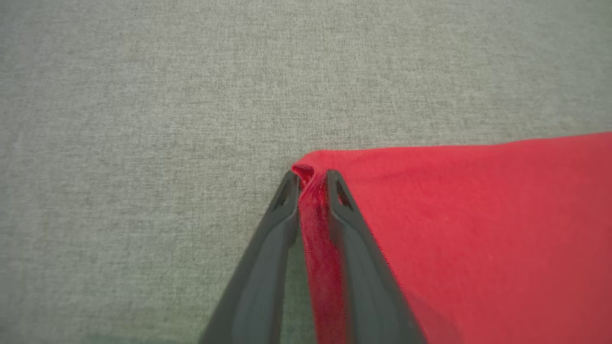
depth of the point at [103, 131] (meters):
0.103
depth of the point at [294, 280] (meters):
0.090
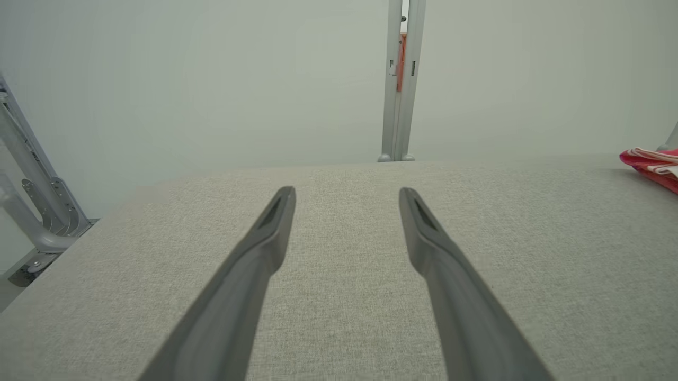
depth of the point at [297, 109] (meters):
0.698
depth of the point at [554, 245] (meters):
0.262
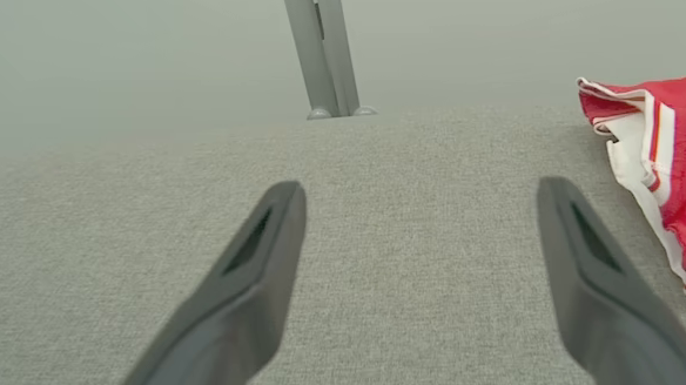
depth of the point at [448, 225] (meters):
0.352
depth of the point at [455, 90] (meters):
0.806
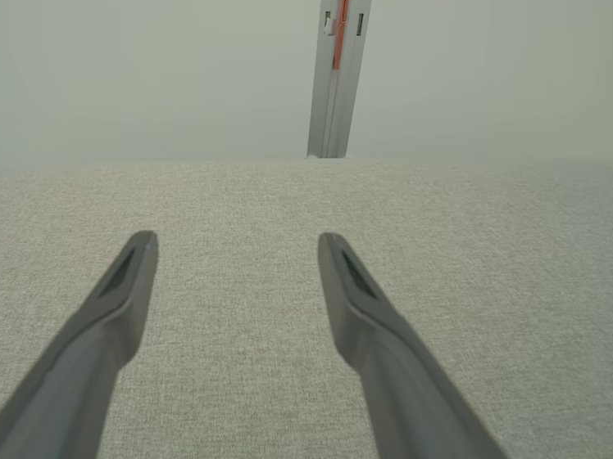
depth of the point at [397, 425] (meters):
0.067
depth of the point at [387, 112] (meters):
0.797
